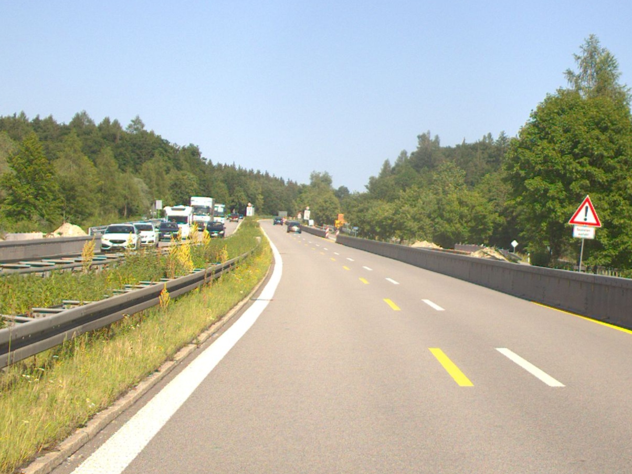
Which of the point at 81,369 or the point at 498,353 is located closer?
the point at 81,369

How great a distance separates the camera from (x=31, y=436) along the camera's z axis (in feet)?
35.7

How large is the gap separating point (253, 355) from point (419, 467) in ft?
34.9

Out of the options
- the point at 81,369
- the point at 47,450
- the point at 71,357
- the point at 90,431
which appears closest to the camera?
the point at 47,450

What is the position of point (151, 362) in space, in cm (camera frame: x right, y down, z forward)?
(-163, 123, 1782)

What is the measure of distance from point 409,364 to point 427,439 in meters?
7.33

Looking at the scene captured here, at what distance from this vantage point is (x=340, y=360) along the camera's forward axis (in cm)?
2128

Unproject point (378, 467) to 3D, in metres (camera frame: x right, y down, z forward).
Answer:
(0.41, 1.50, 11.74)

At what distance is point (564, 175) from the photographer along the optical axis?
7837cm

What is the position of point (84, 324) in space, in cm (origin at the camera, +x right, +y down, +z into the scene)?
(-222, 84, 1736)

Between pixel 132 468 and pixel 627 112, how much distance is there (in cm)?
6808

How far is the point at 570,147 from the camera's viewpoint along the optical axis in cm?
7773

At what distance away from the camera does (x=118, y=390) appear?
49.0 feet

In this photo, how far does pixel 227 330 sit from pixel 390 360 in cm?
576

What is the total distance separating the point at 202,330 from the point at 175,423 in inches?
358

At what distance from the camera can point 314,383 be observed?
18191 millimetres

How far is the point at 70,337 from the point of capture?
1606 cm

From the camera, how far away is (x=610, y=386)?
17.8 m

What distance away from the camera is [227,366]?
66.0 ft

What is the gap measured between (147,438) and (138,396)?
8.08 ft

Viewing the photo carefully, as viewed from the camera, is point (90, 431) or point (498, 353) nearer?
point (90, 431)

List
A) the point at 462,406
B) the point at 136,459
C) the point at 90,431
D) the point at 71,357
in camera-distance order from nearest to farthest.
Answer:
1. the point at 136,459
2. the point at 90,431
3. the point at 462,406
4. the point at 71,357

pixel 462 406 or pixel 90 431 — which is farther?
pixel 462 406
